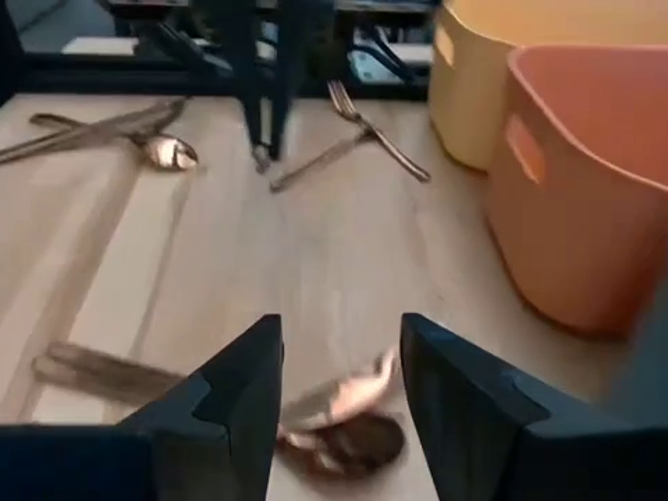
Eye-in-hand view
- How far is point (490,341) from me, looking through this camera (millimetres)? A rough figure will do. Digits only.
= 281
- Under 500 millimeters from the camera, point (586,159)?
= yes
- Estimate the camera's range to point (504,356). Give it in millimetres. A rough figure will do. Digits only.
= 274
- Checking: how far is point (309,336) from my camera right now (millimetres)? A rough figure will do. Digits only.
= 273
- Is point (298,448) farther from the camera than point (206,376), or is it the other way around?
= point (298,448)
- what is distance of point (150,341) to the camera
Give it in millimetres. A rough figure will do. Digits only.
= 260
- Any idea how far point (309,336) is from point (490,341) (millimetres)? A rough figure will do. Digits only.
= 110
